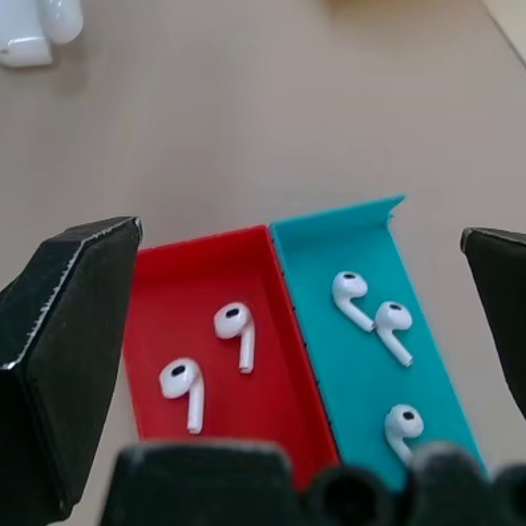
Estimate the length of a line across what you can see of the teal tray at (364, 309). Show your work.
True size ≈ 11.0 cm
Endpoints: (334, 210), (406, 447)
Size in the image = sqrt((406 - 334)^2 + (447 - 210)^2) = 248 px
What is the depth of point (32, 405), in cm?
5.9
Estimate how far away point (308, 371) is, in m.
0.211
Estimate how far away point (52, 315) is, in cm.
6.3
